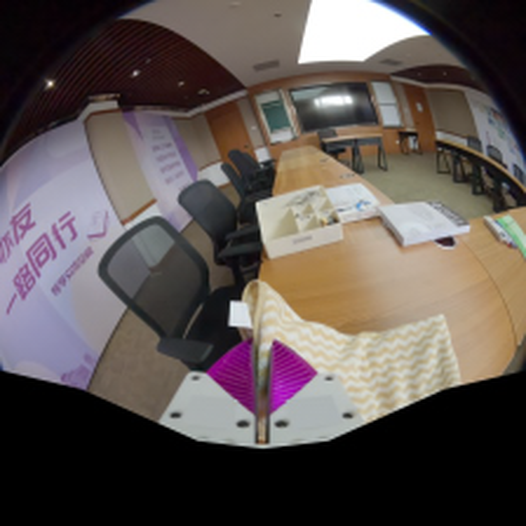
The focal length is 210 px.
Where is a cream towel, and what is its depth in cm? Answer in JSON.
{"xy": [386, 355], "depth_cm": 23.7}
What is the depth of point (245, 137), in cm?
477.0
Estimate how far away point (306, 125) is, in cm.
440.9
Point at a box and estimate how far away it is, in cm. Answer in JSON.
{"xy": [301, 219], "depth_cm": 55.6}
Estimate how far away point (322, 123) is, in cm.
430.8
